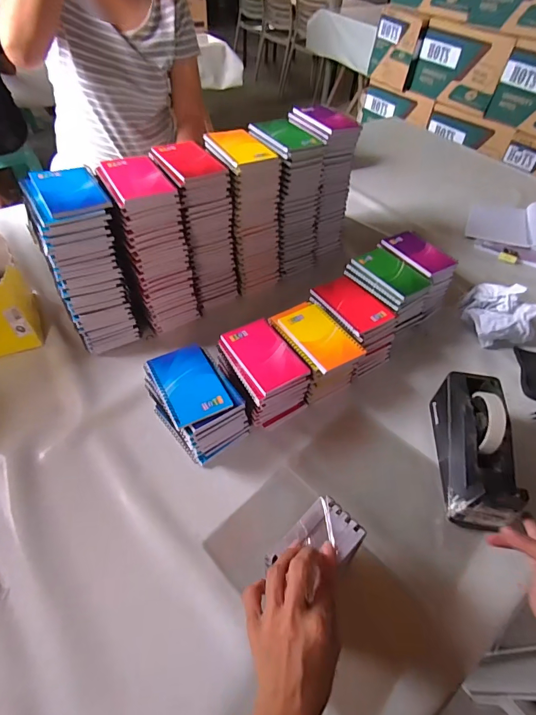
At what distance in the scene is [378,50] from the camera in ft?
6.165

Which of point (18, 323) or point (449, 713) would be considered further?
point (449, 713)

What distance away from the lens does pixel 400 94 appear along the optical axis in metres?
1.917

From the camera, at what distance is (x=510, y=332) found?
737 millimetres

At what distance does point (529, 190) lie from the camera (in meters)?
1.156

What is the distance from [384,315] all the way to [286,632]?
1.588ft

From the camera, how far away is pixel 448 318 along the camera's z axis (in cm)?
79.7

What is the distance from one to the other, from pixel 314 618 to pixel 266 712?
0.077 meters

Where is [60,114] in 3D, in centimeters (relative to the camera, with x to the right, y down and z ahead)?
(-52.2, -60.9, 99.6)

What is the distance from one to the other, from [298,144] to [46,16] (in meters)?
0.497

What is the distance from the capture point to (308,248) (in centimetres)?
86.2

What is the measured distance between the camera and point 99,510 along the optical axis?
0.526 m

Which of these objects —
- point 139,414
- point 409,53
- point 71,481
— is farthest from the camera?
point 409,53

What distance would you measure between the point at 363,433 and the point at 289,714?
0.375 m

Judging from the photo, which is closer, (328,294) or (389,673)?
(389,673)

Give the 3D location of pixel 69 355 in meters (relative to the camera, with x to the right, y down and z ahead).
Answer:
(-0.349, -0.004, 0.698)

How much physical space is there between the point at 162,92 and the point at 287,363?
0.793 metres

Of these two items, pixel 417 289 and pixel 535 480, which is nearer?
pixel 535 480

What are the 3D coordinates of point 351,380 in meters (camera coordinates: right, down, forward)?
(0.145, 0.040, 0.686)

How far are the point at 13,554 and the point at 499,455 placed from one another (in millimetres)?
630

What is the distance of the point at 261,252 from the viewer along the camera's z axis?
0.783 meters

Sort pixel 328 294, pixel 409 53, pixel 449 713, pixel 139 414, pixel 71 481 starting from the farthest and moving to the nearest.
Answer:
pixel 409 53 > pixel 449 713 > pixel 328 294 > pixel 139 414 > pixel 71 481

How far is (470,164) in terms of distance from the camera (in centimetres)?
126.7
